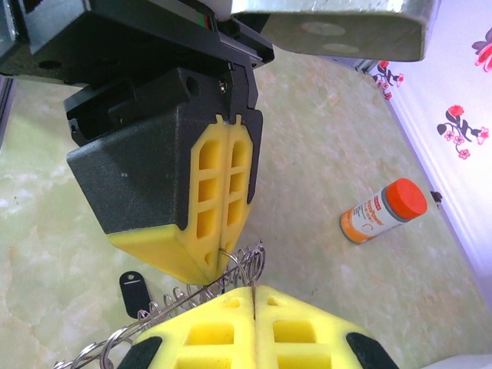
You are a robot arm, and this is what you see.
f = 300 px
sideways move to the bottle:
right: 7.2in
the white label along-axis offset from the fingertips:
10.7in
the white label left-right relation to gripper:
right
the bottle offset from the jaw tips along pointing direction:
9.9in
